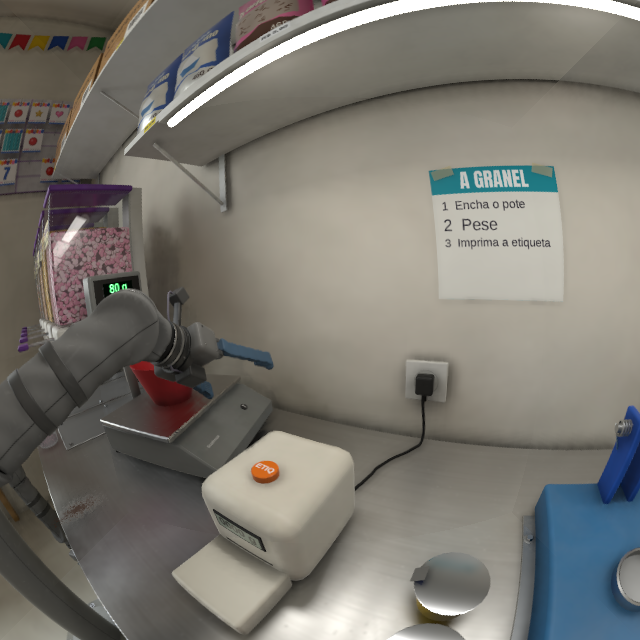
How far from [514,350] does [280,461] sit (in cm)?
43.7

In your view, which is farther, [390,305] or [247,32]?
[390,305]

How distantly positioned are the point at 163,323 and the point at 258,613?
1.197 ft

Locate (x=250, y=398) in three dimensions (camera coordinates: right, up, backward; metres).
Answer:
(-0.175, -0.198, -0.685)

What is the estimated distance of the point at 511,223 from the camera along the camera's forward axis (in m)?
0.393

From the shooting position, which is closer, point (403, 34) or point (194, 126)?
point (403, 34)

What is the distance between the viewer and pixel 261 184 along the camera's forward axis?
0.641 metres

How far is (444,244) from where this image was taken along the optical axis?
46.5 cm

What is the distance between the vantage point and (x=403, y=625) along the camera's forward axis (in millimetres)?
174

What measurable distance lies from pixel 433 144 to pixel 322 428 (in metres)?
0.652

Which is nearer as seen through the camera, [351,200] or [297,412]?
[351,200]

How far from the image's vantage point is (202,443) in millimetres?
479

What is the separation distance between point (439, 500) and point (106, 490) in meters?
0.627

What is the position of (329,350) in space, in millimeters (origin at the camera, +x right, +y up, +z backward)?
(21, -69, -640)

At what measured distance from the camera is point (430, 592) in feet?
0.602

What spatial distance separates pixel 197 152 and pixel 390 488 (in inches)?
34.88

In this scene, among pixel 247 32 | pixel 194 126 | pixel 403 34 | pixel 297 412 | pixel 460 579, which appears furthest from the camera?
pixel 297 412

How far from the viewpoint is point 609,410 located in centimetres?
33.2

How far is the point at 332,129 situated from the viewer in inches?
20.42

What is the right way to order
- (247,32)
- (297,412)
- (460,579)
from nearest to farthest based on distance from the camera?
(460,579) → (247,32) → (297,412)

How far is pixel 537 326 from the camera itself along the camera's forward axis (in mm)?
404

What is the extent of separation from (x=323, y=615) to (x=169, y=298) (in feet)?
1.592

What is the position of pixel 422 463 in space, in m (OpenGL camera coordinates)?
(0.196, -0.274, -0.472)
